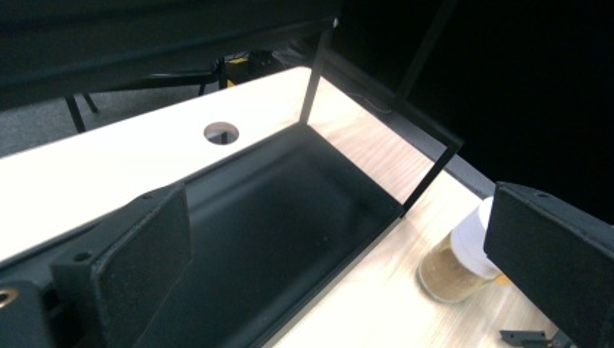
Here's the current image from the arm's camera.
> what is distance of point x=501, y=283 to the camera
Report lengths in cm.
38.3 cm
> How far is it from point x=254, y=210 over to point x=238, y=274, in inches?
3.0 in
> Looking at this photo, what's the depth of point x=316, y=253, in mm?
338 mm
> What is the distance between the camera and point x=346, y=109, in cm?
52.8 cm
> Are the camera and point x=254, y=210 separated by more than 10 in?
Yes
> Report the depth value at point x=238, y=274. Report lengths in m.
0.302 m
